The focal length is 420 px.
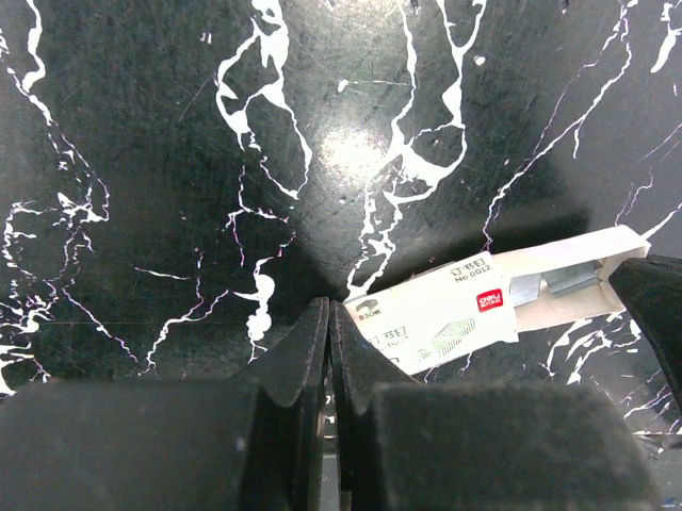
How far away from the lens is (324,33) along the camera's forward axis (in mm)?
104

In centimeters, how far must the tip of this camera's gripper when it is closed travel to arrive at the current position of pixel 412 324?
3.1

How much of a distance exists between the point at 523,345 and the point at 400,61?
0.135m

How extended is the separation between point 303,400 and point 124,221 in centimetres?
8.6

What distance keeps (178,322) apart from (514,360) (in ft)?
0.474

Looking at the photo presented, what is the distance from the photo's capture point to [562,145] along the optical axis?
134mm

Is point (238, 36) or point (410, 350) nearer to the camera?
point (238, 36)

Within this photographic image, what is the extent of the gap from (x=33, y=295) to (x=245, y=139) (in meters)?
0.082

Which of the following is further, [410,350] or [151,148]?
[410,350]

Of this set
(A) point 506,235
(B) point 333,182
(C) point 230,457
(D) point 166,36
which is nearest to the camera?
(C) point 230,457

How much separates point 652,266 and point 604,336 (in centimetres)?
7.2

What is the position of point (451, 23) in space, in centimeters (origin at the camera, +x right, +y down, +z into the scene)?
(3.1, -6.2, 10.9)

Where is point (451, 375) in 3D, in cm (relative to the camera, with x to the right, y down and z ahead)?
(5.3, 5.2, 18.5)

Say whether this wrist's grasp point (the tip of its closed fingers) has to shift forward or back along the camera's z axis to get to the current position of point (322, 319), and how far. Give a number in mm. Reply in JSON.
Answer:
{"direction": "back", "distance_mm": 31}

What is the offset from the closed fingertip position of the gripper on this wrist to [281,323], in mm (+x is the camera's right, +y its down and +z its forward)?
(-17, 5, 1)

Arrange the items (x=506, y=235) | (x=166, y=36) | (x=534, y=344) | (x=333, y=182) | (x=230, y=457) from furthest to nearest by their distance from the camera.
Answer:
(x=534, y=344), (x=506, y=235), (x=333, y=182), (x=166, y=36), (x=230, y=457)

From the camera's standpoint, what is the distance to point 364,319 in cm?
13.9

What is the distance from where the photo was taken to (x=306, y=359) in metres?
0.090

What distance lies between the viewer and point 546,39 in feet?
0.379

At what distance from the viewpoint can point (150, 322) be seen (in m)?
0.140

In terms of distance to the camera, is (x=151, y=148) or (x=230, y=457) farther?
(x=151, y=148)

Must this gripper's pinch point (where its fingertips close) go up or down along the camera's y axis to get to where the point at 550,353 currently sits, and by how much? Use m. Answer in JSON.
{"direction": "down", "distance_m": 0.026}

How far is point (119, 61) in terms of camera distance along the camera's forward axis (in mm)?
99

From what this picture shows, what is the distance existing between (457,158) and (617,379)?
0.166 meters

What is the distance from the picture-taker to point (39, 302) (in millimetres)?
128

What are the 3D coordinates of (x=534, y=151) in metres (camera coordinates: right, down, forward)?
(0.065, -0.035, 0.133)

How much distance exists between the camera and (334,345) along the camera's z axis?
0.330ft
